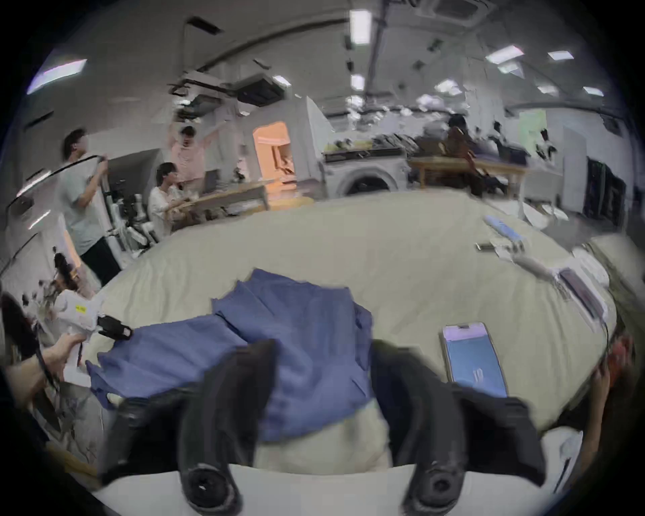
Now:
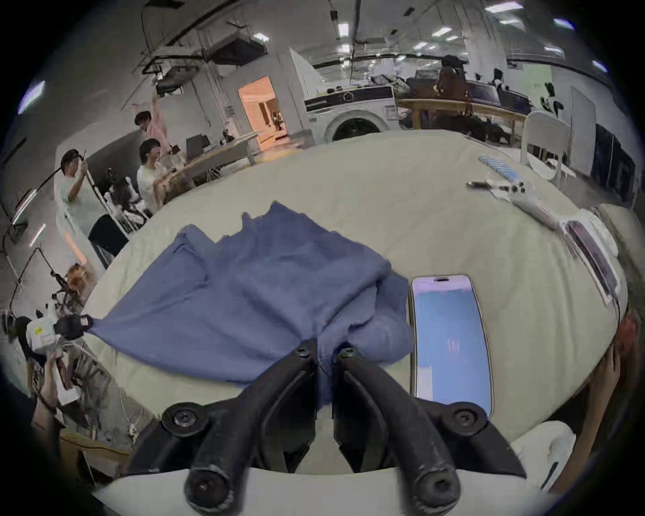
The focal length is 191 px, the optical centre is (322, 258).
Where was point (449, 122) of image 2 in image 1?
[451, 178]
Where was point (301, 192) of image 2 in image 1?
[328, 247]
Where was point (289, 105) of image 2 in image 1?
[300, 152]
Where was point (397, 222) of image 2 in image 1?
[422, 282]
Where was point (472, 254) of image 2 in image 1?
[483, 308]
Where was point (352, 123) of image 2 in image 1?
[364, 178]
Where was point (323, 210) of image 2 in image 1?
[355, 267]
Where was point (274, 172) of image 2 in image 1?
[294, 221]
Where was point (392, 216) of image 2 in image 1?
[417, 277]
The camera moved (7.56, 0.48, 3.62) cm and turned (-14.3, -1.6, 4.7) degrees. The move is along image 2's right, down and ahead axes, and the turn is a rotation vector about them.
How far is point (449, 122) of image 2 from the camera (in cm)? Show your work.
Match in image 1: (451, 178)
Lens distortion: too large to triangulate
Depth by eye ~ 123.3 cm
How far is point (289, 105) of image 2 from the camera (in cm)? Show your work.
Match in image 1: (300, 152)
Lens distortion: too large to triangulate
Depth by eye ~ 447.9 cm
